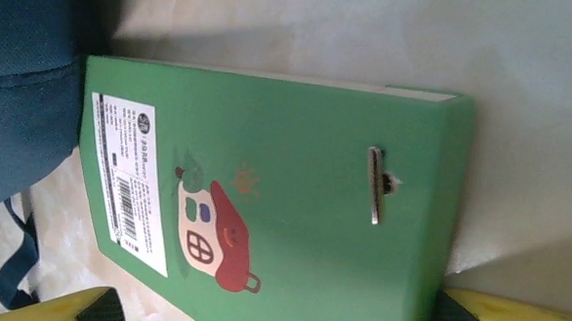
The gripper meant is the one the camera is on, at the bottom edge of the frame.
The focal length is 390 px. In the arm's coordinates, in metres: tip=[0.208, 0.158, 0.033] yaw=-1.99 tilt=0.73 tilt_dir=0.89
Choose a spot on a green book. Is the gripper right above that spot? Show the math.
Green book: pixel (286, 216)
Going straight down, the gripper lands at: (293, 295)
Gap right in the image ~ -0.003 m
Gap up in the image ~ 0.022 m
Image right, in the arm's axes = (cos(yaw), sin(yaw)) = (cos(-1.99), sin(-1.99)) = (-0.407, -0.913)
Image up, in the arm's axes = (-sin(yaw), cos(yaw)) = (0.913, -0.407)
Move = gap right * image right + gap up * image up = -0.003 * (-0.407, -0.913) + 0.022 * (0.913, -0.407) = (0.021, -0.006) m
New position = tip + move = (0.208, 0.158) + (0.021, -0.006) = (0.229, 0.152) m
Length of the move = sqrt(0.021**2 + (-0.006)**2) = 0.022 m
Lined up (within 0.02 m)? 0.022 >= 0.02, so no
